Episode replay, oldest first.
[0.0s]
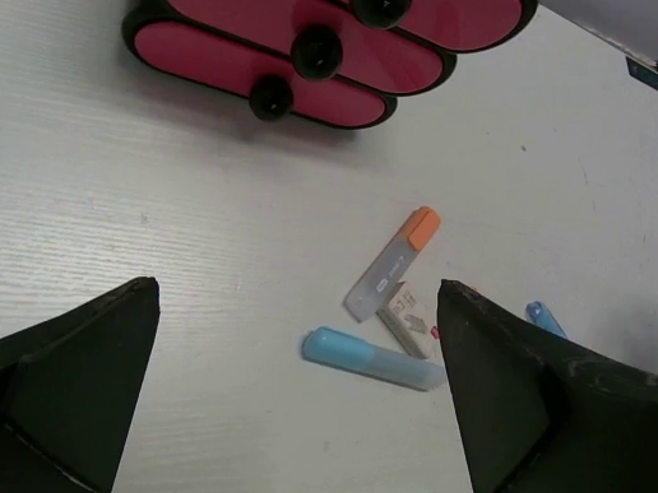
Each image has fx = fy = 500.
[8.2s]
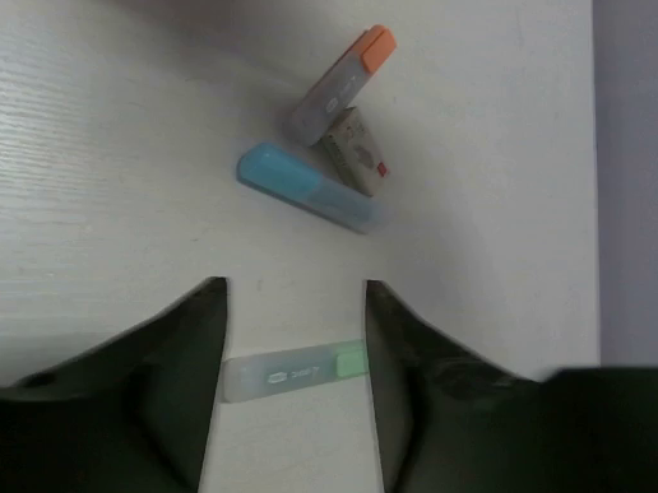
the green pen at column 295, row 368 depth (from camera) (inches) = 11.4
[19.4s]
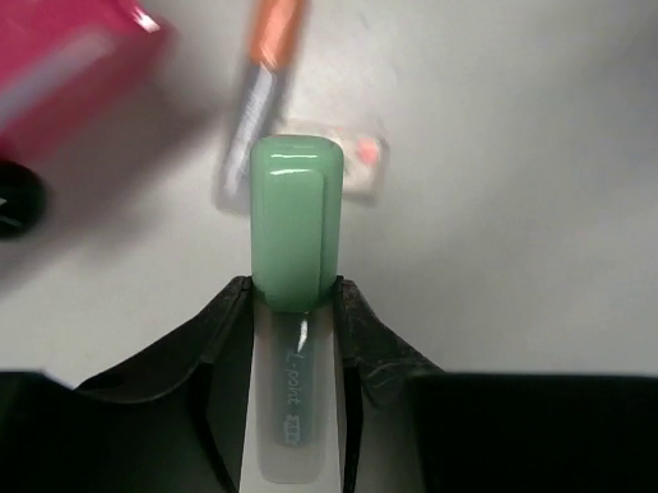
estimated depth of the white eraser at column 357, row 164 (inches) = 10.2
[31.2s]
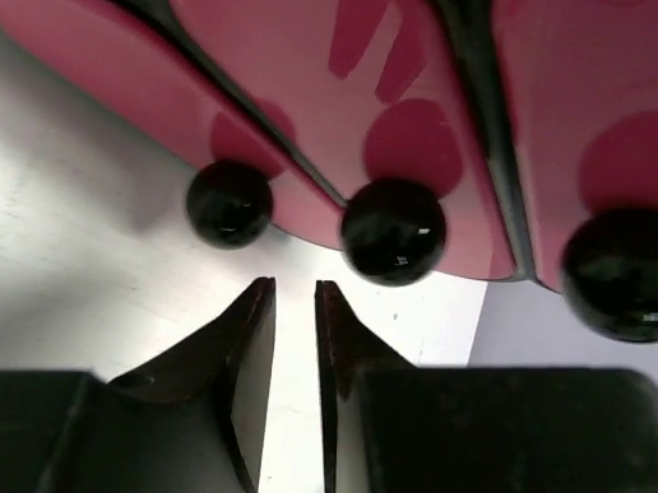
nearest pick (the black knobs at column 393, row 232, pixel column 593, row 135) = pixel column 593, row 135
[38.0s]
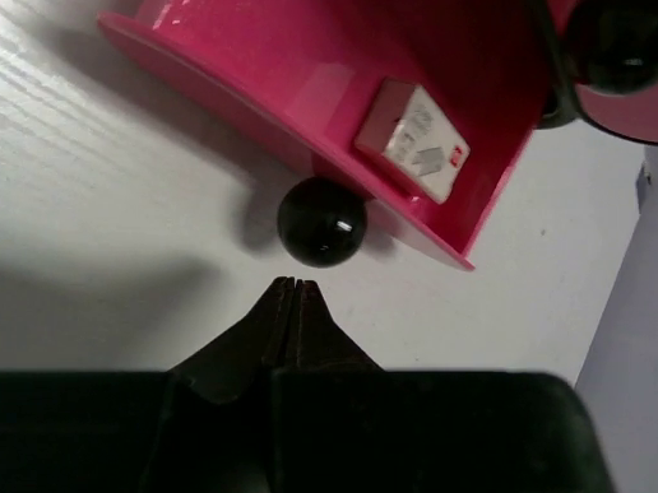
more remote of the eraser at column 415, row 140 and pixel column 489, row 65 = pixel column 489, row 65
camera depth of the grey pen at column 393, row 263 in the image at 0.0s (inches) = 15.2
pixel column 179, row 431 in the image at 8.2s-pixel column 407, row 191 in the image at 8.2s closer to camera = pixel column 179, row 431 in the image at 8.2s
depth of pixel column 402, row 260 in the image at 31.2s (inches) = 5.3
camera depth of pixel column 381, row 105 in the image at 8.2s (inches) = 14.5
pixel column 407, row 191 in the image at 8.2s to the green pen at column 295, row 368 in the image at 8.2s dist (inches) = 6.8
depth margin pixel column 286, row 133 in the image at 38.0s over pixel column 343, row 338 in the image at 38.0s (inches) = 1.3
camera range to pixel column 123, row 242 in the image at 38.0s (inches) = 5.7
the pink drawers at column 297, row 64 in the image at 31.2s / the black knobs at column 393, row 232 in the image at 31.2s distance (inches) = 2.1
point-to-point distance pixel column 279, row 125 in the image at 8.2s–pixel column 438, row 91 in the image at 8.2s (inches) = 7.5
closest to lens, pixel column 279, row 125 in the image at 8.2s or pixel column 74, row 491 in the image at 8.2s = pixel column 74, row 491 in the image at 8.2s
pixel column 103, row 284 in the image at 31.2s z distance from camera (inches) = 6.8
